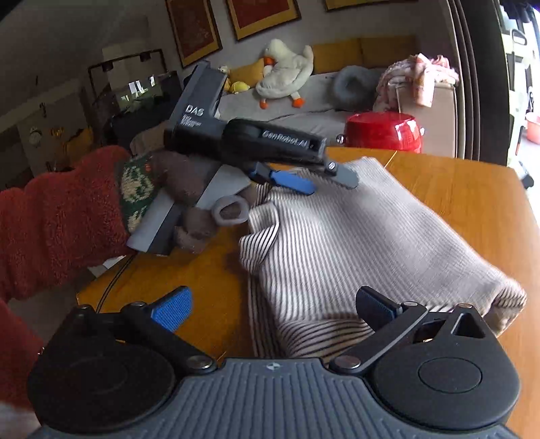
less depth (the wooden bench @ (449,202) vs the striped garment @ (354,242)): The striped garment.
line length the striped garment @ (354,242) to the wooden bench @ (449,202): 0.175 m.
camera depth of the spot at pixel (452,68): 0.696 m.
camera distance the spot at pixel (106,86) minus the spot at pixel (274,238): 1.893 m.
range to the spot at pixel (230,205): 0.210 m.
